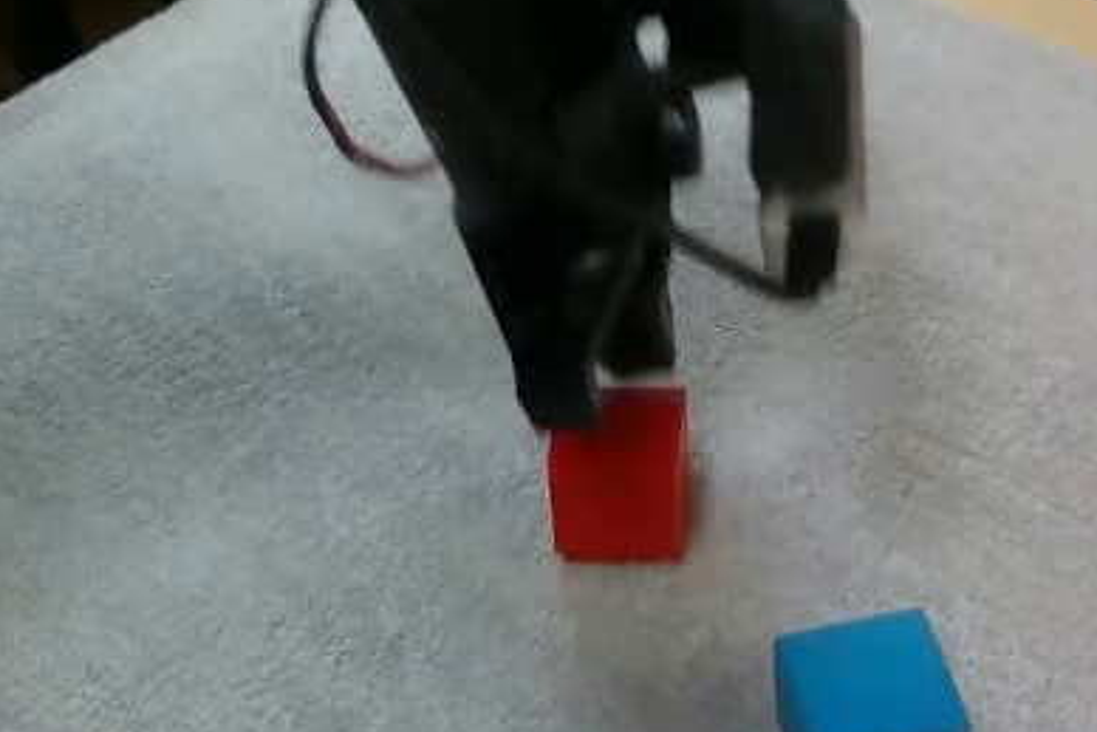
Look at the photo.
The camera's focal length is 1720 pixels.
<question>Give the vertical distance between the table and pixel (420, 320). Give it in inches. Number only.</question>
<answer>0.0</answer>
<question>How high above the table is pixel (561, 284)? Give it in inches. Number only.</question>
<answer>4.8</answer>
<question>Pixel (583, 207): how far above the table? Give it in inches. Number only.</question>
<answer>5.7</answer>
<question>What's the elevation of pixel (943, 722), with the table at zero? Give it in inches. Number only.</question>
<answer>1.6</answer>
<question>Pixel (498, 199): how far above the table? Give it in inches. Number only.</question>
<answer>5.9</answer>
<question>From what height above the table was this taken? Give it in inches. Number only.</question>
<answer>16.4</answer>
